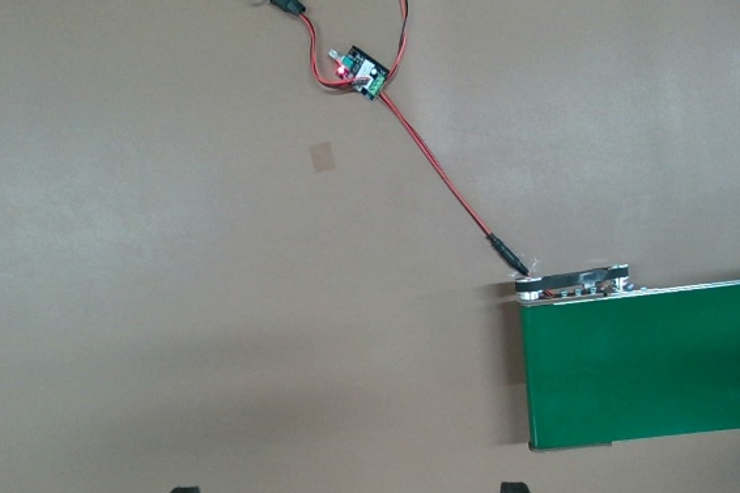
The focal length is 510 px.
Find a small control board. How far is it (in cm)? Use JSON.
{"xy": [357, 64], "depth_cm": 52.8}
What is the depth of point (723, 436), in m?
0.579
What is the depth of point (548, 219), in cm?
55.2
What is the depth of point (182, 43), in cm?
54.1
